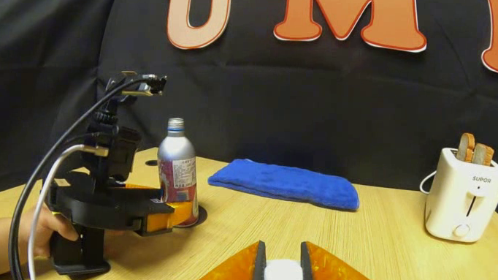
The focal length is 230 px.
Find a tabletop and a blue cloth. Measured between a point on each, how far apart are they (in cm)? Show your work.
Tabletop: pixel (394, 240), depth ≈ 35.0 cm
Blue cloth: pixel (285, 185), depth ≈ 53.3 cm
Difference across the image ≈ 21.1 cm
Depth difference = 53.3 − 35.0 = 18.3 cm
Distance = √(difference across the image² + depth difference²) = √(21.1² + 18.3²) = 27.9 cm
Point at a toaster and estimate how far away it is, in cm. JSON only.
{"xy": [464, 203], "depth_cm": 28.7}
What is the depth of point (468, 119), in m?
0.424
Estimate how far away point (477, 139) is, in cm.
42.7
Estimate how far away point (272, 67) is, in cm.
56.9
